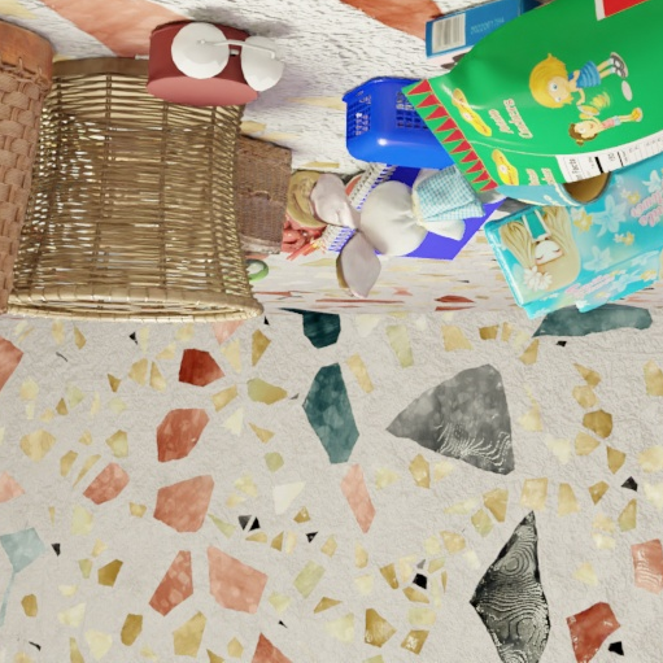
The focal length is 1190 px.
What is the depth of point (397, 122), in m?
1.020
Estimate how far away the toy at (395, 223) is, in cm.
122.5
